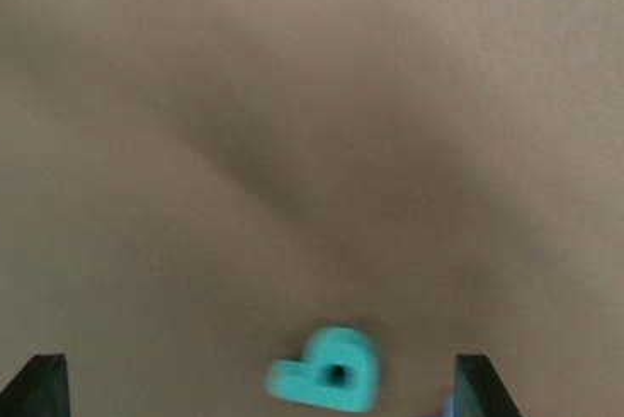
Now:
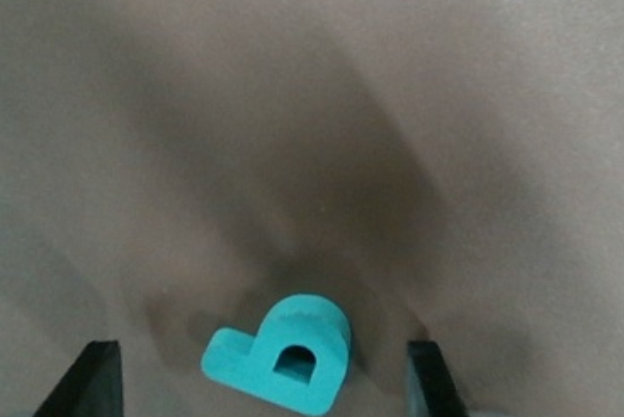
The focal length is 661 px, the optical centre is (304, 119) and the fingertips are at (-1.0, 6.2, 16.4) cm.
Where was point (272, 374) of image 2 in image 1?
[318, 386]
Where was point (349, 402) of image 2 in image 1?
[383, 399]
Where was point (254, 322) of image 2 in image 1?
[299, 352]
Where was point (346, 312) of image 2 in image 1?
[371, 335]
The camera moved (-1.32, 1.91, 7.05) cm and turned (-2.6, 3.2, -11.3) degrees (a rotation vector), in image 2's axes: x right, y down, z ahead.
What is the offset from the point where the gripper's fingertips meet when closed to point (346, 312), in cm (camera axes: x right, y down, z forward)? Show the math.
Same point in image 1: (371, 335)
Lens distortion: small
Without the rotation = (371, 335) rotated by (2.6, -3.2, 11.3) degrees = (294, 307)
Shift in x = 294 - 346 = -52 px
Pixels from centre = 294 - 304 = -10 px
Depth = (focal length · move right - pixels from centre · move ahead) / shift = (661 · (-1.32) - (-10) · 7.05) / (-52) = (-872.52 - (-70.5)) / (-52) = -802.02 / (-52) = 15.4 cm
Right of the camera = (x - centre x) · depth / focal length = (346 - 304) · 15.4 / 661 = 1.0 cm
Down from the camera = (y - centre y) · depth / focal length = (312 - 119) · 15.4 / 661 = 4.5 cm
From the fingertips = (right, down, depth) - fingertips = (1.0, 4.5, 15.4) - (-1.0, 6.2, 16.4) = (2.0, -1.7, -1.0) cm
Between the fingers? maybe
